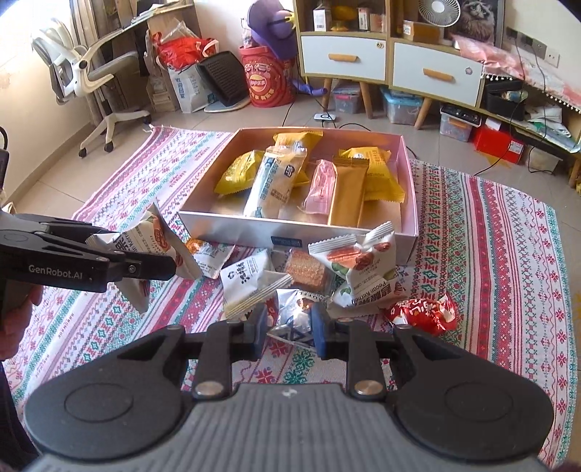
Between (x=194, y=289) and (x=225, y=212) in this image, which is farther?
(x=225, y=212)

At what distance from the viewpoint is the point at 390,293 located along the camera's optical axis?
0.217 m

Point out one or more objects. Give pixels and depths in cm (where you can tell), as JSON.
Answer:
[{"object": "open pink-white box", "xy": [255, 233], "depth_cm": 27.6}, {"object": "office chair", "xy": [88, 72], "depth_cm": 94.5}, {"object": "small silver snack packet", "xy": [293, 313]}, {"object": "red wrapped candy", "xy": [425, 312], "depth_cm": 19.5}, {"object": "patterned woven mat", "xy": [489, 254], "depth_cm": 25.4}]

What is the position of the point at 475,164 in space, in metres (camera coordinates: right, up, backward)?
(0.751, 0.330, -0.856)

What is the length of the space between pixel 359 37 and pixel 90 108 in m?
1.924

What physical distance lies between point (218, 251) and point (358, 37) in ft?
3.422

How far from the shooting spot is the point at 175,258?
0.199m

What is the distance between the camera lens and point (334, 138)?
14.48 inches

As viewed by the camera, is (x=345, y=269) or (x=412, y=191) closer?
(x=345, y=269)

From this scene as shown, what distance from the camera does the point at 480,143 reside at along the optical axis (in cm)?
88.2

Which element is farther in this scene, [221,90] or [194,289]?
[221,90]

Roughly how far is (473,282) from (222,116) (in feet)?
4.640

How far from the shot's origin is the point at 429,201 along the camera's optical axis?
0.314 meters

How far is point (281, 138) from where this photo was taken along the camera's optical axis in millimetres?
351

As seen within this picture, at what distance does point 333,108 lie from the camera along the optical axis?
1.163 m

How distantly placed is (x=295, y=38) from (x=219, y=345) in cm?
132.5

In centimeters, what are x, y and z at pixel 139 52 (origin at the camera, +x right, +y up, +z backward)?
(-91.3, 120.0, -115.0)

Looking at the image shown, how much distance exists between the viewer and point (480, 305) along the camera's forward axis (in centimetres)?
21.8
